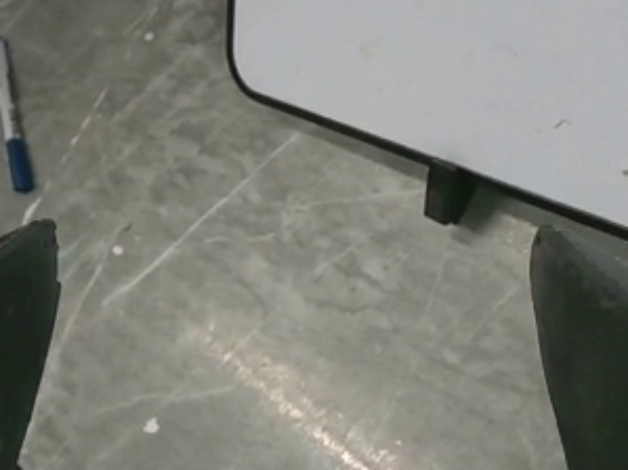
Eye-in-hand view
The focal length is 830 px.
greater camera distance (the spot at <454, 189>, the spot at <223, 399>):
spot at <223, 399>
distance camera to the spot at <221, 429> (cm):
43.0
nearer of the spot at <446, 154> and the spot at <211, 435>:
spot at <446, 154>
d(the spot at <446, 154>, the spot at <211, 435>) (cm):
18.8
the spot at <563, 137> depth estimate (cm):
33.2
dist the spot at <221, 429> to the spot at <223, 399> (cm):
1.4
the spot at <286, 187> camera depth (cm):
44.7
